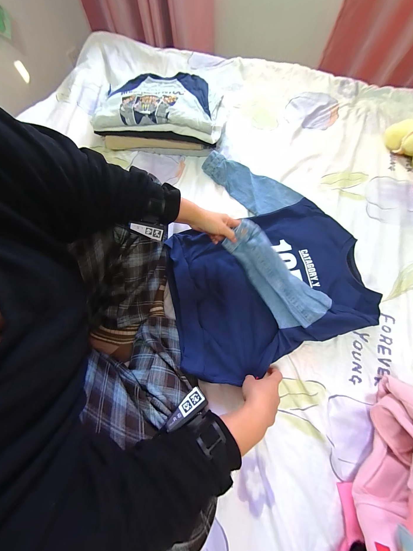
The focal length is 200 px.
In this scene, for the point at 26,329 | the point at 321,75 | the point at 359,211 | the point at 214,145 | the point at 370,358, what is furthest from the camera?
the point at 321,75

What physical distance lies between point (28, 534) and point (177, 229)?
0.51 metres

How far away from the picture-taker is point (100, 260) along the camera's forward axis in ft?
1.32

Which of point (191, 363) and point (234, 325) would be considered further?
point (234, 325)

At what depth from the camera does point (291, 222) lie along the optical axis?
54.5 cm

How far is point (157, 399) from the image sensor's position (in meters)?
0.32

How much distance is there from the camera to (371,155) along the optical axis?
0.62m

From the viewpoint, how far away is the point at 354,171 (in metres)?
0.60

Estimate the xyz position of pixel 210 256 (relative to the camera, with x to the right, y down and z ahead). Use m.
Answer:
(0.009, -0.053, 0.530)

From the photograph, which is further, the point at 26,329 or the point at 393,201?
the point at 393,201

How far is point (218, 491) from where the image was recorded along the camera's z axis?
0.25 metres

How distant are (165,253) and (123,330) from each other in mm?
204

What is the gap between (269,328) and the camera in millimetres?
450

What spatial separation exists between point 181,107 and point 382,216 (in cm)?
64.7

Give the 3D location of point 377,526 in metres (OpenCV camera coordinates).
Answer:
(0.247, 0.362, 0.296)

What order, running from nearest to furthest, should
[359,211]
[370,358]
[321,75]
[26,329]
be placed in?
[26,329] → [370,358] → [359,211] → [321,75]

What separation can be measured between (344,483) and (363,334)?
0.28m

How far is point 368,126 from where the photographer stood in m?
0.67

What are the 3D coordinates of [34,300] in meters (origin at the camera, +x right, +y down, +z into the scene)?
(-0.198, 0.029, 0.223)

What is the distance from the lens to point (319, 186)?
0.59 m

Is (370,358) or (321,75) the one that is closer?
(370,358)

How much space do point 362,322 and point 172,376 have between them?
421 millimetres

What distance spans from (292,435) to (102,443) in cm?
34.6
